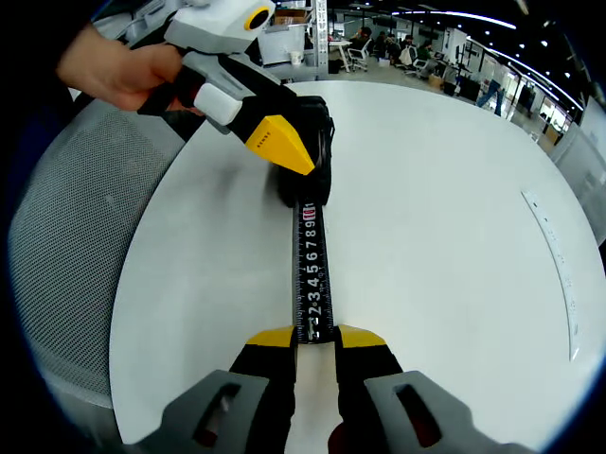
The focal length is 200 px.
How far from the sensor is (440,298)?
5.10 inches

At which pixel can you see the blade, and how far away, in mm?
[311, 270], 135 mm

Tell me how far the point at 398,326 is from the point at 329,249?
0.267 feet

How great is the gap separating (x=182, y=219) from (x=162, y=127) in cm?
22.9

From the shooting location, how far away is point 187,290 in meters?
0.144

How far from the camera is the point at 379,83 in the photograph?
0.428 m

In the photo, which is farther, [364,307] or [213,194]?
[213,194]

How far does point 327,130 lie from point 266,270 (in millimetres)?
120

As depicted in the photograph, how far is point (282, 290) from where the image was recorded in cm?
14.3

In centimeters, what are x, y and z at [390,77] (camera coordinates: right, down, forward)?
(167.0, -325.7, 303.7)

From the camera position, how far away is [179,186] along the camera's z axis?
221 mm

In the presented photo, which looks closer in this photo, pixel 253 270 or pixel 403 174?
pixel 253 270

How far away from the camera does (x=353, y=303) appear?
135 mm

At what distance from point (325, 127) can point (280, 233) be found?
0.095 meters

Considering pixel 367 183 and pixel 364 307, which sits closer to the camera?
pixel 364 307

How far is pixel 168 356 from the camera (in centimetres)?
11.1

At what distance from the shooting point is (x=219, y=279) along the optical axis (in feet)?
0.492

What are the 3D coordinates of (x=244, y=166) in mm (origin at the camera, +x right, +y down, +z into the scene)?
(-81, -80, 228)
